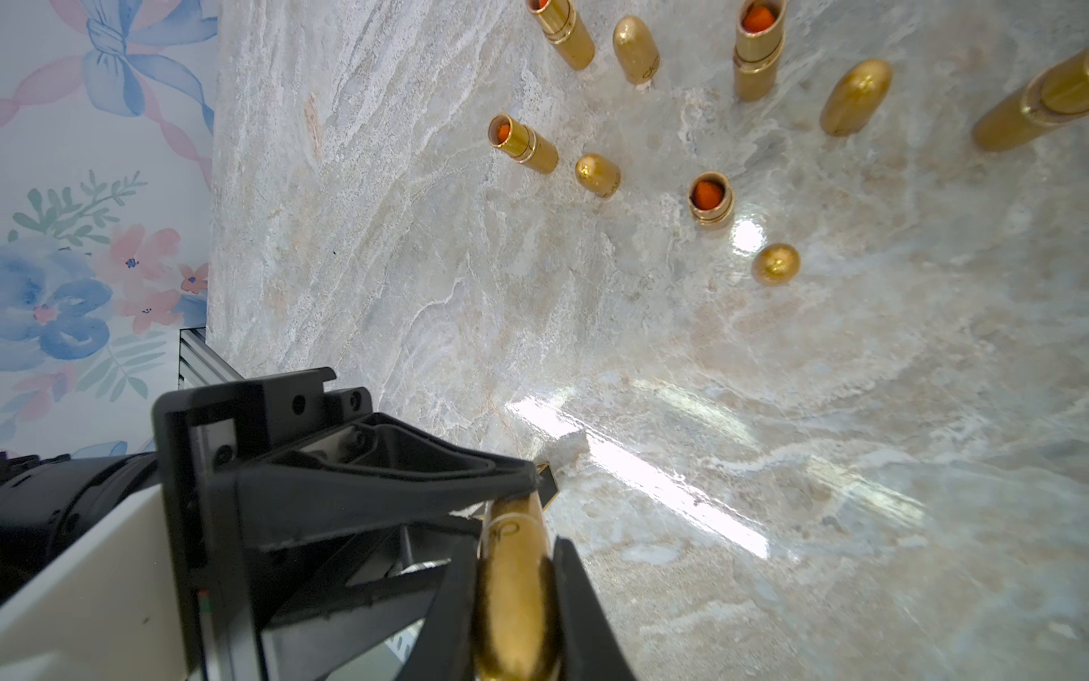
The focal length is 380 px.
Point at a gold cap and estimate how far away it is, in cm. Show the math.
Location: (856, 97)
Edge pixels: (837, 84), (875, 110)
Size in the image = √((875 − 837)² + (110 − 84)²) = 46 px
True size ≈ 2.0 cm
Depth = focal length × true size ÷ size in the image = 380 × 2.0 ÷ 46 = 16.5 cm
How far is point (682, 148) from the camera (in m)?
0.217
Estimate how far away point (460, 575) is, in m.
0.071
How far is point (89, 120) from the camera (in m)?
0.433
